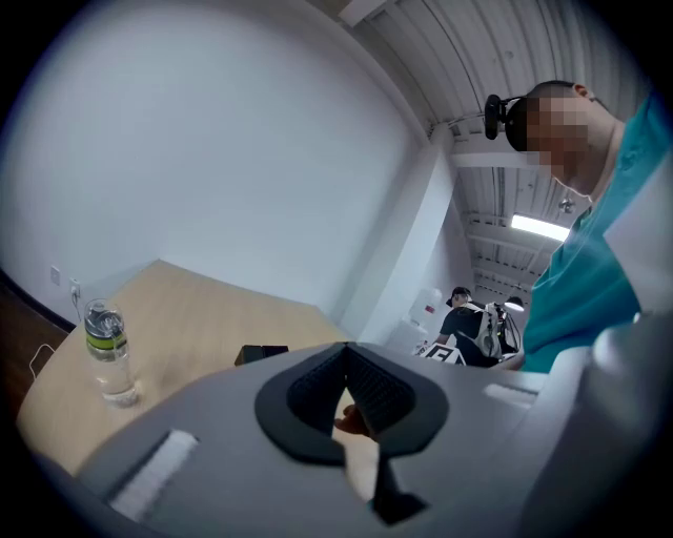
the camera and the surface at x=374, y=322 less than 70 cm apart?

No

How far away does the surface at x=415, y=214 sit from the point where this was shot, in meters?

Seen from the camera, the surface at x=415, y=214 lies at a depth of 1.164 m.

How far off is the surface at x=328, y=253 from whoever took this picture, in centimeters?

The depth of the surface at x=328, y=253 is 108.5 cm.

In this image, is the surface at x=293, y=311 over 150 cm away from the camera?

No

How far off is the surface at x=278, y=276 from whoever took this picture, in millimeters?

The surface at x=278, y=276 is at a depth of 922 mm.

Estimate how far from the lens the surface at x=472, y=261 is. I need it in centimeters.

The surface at x=472, y=261 lies at roughly 366.2 cm from the camera.

